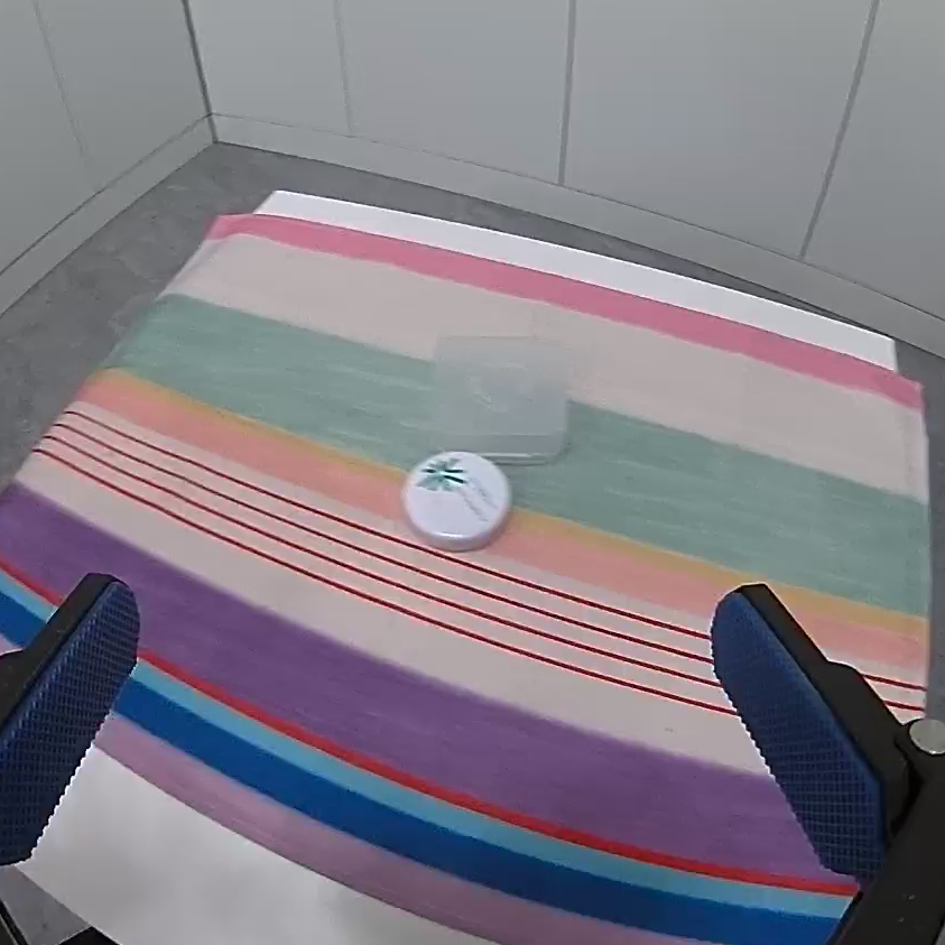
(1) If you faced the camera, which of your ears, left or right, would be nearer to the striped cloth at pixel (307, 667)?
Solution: right
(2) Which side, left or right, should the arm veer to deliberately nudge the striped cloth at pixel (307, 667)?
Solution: left
